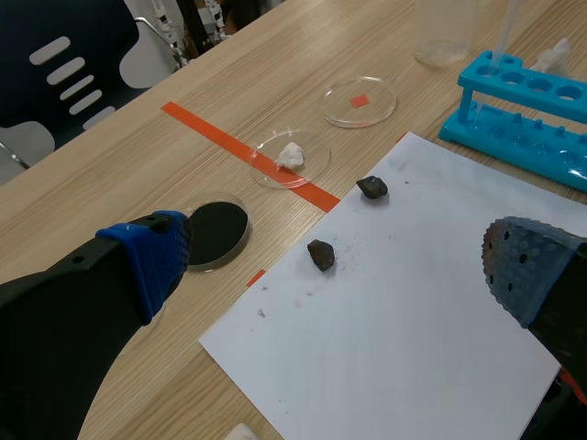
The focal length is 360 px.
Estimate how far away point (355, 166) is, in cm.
37.7
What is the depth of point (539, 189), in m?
0.319
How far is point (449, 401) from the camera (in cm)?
23.7
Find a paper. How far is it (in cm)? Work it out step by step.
Location: (392, 344)
Edge pixels: (328, 214), (529, 419)
Apparent size = √((529 - 328)² + (419 - 214)²) = 287 px
Actual size ≈ 21.3 cm
Distance = focal length × actual size / apparent size = 360 × 21.3 / 287 = 26.7 cm
